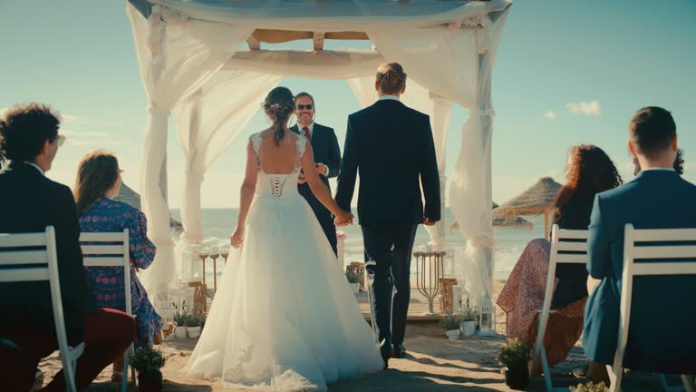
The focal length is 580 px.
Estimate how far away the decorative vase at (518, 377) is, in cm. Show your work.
Opposite edges: (516, 365), (516, 390)
True span ≈ 12.7 cm
Span in the image = 390 - 365 = 25 px
Depth = focal length × true span / span in the image = 580 × 12.7 / 25 = 294.6 cm
